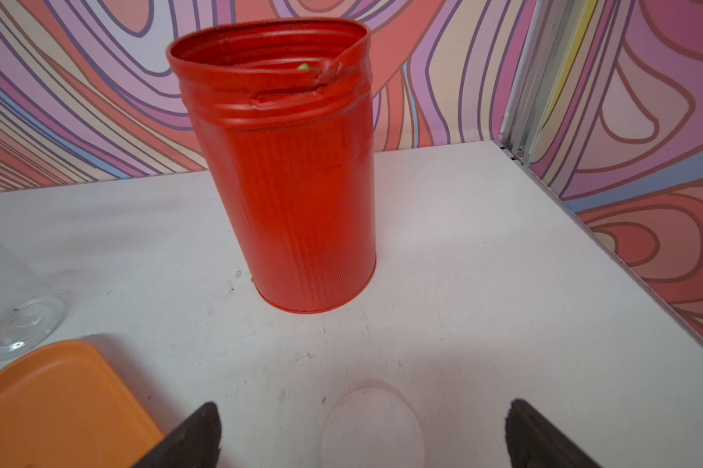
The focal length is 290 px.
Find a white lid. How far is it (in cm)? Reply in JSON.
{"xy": [373, 440], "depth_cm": 15.2}
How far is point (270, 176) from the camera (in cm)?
14.8
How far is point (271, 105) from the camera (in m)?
0.127
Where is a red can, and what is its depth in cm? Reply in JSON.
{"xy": [273, 79], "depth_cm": 12.1}
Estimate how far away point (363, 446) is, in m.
0.150
